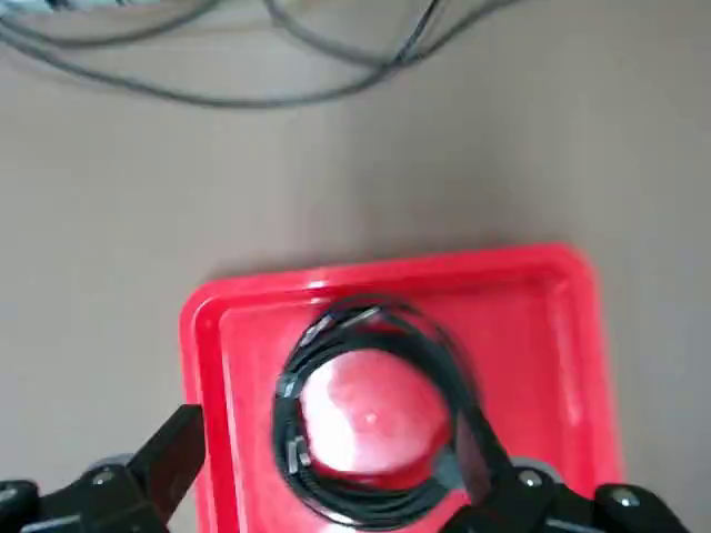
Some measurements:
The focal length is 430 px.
Q1. Do I correct left or right to get aligned with the red tray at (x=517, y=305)? Tell me briefly.
A1. Looks like right.

Q2. How far does the TCP still need to travel forward to reach the level of the red tray? Tell me briefly.
A2. Still 21 cm.

